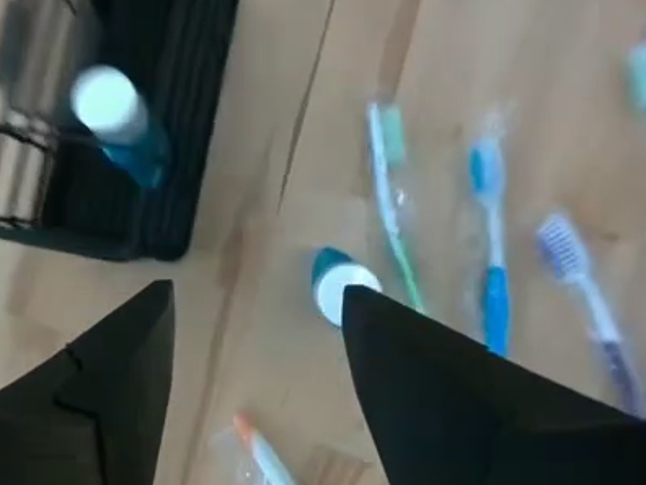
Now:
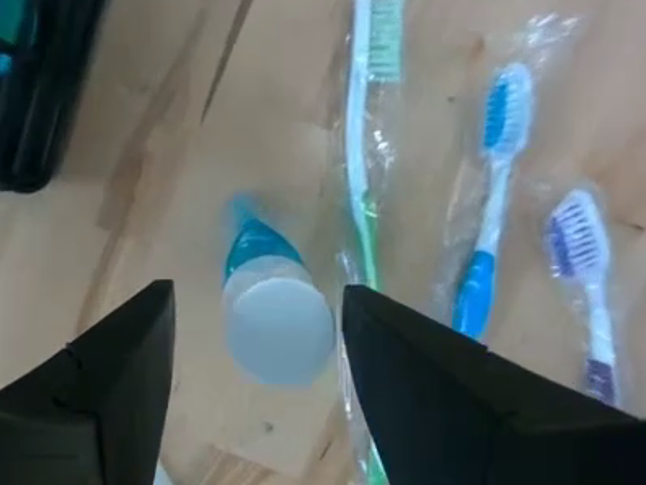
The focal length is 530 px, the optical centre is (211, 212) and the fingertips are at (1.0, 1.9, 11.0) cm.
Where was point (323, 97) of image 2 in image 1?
[359, 177]
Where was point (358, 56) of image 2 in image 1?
[377, 146]
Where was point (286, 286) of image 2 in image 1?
[346, 272]
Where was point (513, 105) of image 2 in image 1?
[488, 162]
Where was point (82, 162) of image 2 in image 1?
[202, 239]
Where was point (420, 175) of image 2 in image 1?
[436, 221]
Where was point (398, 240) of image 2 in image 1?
[429, 265]
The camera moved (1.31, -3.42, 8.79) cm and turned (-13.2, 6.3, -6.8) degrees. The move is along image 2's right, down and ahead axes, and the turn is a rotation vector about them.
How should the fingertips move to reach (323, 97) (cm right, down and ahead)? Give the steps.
Same point in image 1: (359, 177)
Lens distortion: small
With the camera's turn undone = (359, 177) rotated by (13.2, -6.3, 6.8) degrees = (313, 68)
Shift in y = 68 - 97 = -29 px
Pixels from centre = 68 - 212 = -144 px
Depth = (focal length * move down - pixels from centre * move ahead) / shift = (530 * (-3.42) - (-144) * 8.79) / (-29) = (-1812.6 - (-1265.76)) / (-29) = -546.84 / (-29) = 18.9 cm
Right of the camera = (x - centre x) * depth / focal length = (323 - 211) * 18.9 / 530 = 4.0 cm
Down from the camera = (y - centre y) * depth / focal length = (97 - 212) * 18.9 / 530 = -4.1 cm
From the fingertips = (right, down, depth) - fingertips = (4.0, -4.1, 18.9) - (1.0, 1.9, 11.0) = (3.0, -6.0, 7.9) cm
Between the fingers? no
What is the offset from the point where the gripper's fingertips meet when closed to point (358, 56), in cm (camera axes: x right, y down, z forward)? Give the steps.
Same point in image 1: (377, 146)
Lens distortion: small
With the camera's turn undone = (377, 146) rotated by (13.2, -6.3, 6.8) degrees = (336, 38)
Shift in x = 336 - 358 = -22 px
Pixels from centre = 336 - 211 = 125 px
Depth = (focal length * move right - pixels from centre * move ahead) / shift = (530 * 1.31 - 125 * 8.79) / (-22) = (694.3 - 1098.75) / (-22) = -404.45 / (-22) = 18.4 cm
Right of the camera = (x - centre x) * depth / focal length = (358 - 211) * 18.4 / 530 = 5.1 cm
Down from the camera = (y - centre y) * depth / focal length = (56 - 212) * 18.4 / 530 = -5.4 cm
From the fingertips = (right, down, depth) - fingertips = (5.1, -5.4, 18.4) - (1.0, 1.9, 11.0) = (4.1, -7.3, 7.4) cm
Between the fingers? no
